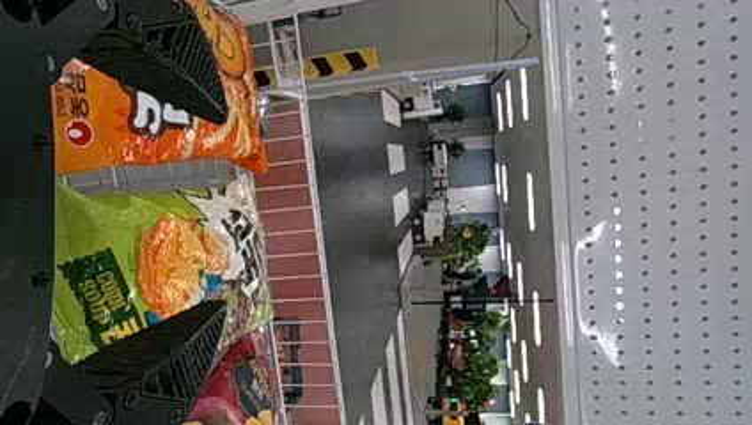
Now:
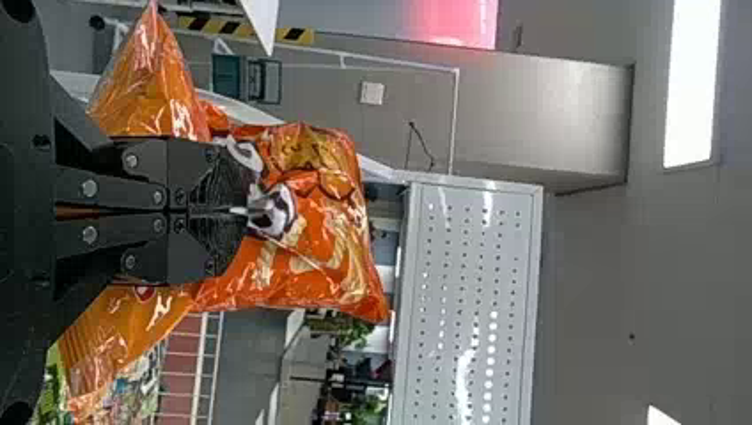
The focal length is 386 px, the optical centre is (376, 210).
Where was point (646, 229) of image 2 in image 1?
out of view
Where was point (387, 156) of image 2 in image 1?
[472, 46]
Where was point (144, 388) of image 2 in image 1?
[246, 289]
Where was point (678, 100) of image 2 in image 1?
out of view
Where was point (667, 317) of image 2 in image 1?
out of view
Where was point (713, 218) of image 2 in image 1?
out of view
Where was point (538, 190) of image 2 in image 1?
out of view
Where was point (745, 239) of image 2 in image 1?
out of view
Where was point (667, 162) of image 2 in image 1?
out of view
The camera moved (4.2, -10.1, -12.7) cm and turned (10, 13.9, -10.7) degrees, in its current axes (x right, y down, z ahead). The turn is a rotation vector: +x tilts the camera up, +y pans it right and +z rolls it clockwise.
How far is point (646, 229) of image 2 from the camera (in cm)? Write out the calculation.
Match in image 1: out of view, so can't triangulate
Depth: about 201.3 cm
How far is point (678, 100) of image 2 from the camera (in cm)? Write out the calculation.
Match in image 1: out of view, so can't triangulate
Depth: about 190.7 cm
